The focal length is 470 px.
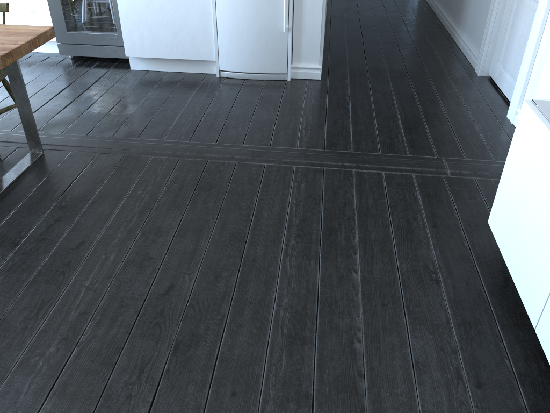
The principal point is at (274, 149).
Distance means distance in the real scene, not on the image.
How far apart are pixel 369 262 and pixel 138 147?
5.34 feet

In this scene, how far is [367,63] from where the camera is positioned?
14.2 feet

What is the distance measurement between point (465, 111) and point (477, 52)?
41.2 inches

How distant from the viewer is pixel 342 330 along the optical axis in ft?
5.88

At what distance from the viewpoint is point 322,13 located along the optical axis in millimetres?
3897

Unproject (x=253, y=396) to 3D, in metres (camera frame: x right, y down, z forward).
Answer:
(-0.07, 0.81, 1.56)

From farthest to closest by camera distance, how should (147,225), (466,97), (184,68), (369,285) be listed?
1. (184,68)
2. (466,97)
3. (147,225)
4. (369,285)

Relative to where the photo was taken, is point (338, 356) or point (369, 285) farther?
point (369, 285)

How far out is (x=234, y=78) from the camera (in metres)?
3.99

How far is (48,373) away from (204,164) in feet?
4.64

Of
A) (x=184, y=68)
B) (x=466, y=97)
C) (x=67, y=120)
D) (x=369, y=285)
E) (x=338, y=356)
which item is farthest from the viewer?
(x=184, y=68)

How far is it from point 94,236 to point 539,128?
6.41ft

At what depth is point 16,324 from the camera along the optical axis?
1807 mm

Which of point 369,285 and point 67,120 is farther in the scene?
point 67,120

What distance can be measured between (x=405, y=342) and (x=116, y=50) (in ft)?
11.4

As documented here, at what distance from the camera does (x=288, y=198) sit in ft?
8.28

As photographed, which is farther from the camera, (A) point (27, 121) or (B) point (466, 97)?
(B) point (466, 97)

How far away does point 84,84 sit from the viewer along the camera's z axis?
386 cm

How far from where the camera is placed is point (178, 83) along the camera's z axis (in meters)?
3.89

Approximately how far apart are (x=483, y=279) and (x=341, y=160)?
3.54 ft

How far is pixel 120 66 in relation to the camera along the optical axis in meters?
4.23

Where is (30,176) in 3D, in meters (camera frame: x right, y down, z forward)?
(-1.39, 0.15, 2.69)

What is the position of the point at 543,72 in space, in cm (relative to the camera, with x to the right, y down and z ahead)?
(142, -41, 249)
